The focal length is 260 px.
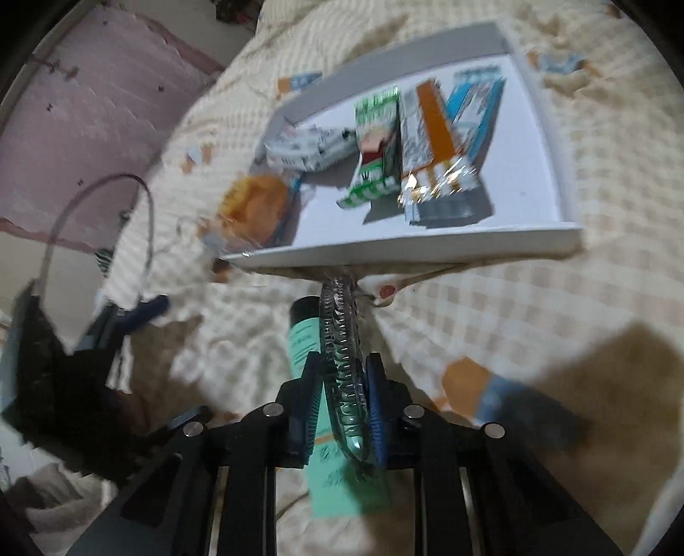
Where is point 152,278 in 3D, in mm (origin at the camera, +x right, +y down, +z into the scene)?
(-201, -15, 222)

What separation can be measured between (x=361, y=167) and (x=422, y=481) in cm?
15.6

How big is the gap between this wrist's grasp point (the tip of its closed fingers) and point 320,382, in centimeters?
2.6

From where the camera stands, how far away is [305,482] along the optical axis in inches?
5.36

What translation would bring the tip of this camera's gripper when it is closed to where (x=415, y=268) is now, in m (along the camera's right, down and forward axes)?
(0.037, -0.050, 0.008)

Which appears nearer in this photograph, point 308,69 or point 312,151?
point 312,151

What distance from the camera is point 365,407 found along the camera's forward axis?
0.106 meters

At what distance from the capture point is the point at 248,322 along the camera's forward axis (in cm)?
21.0

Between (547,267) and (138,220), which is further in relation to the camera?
(138,220)

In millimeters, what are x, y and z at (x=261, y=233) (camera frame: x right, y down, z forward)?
(-67, -47, 199)

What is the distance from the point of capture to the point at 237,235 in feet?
0.643

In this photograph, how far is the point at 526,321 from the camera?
3.23 inches

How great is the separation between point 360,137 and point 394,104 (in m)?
0.045

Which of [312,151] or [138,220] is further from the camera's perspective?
[138,220]

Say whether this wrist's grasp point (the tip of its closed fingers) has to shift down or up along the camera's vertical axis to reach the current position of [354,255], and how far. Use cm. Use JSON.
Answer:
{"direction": "up", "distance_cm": 5.7}

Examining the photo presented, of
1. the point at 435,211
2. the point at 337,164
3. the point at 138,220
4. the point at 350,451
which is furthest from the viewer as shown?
the point at 138,220

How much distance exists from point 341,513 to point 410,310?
0.396ft

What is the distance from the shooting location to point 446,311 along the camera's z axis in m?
0.119

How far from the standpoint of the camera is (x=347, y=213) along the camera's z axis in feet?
0.606

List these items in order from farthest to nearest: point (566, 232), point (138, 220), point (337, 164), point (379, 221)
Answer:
point (138, 220) → point (337, 164) → point (379, 221) → point (566, 232)

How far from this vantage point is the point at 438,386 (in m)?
0.100

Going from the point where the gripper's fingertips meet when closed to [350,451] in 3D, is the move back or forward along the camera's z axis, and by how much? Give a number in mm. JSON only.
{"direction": "back", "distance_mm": 31}

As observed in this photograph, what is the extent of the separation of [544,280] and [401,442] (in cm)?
7.6

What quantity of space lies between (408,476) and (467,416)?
0.162 ft

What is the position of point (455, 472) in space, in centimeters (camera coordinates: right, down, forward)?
(2.8, 4.5, 5.1)

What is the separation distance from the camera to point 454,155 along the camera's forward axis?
0.105 meters

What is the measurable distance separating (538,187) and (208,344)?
256mm
